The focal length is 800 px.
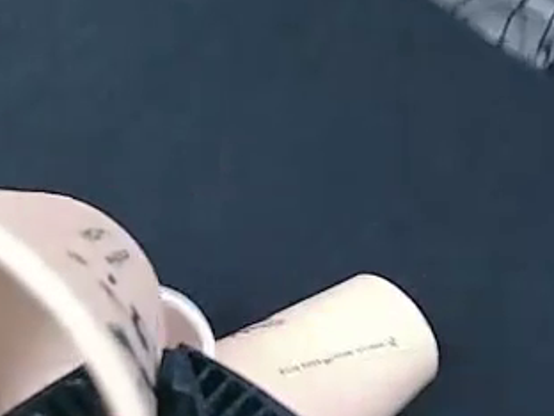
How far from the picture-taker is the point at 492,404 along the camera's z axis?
1.227ft

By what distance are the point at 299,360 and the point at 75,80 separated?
0.559ft

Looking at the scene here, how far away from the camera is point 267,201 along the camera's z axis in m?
0.38

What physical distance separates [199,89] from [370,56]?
9.1 cm

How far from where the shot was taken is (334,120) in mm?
399

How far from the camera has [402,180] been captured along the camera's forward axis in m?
0.40

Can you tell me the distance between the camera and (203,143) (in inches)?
14.81

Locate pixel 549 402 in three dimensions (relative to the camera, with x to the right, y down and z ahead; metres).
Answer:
(0.125, 0.090, 0.382)

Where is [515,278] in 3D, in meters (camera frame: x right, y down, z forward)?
(0.114, 0.034, 0.398)

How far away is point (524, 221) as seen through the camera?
1.345 ft

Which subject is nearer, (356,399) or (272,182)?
(356,399)

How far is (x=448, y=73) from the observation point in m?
0.42

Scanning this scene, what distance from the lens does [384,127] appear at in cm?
40.5

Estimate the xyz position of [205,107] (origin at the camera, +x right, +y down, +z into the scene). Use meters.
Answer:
(-0.034, -0.048, 0.382)

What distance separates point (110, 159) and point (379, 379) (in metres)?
0.15

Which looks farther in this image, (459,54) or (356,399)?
(459,54)

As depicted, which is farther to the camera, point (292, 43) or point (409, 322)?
point (292, 43)

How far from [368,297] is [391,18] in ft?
0.56

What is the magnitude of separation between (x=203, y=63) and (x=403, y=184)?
0.371ft

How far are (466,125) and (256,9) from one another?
0.394 feet

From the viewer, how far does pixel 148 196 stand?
361mm
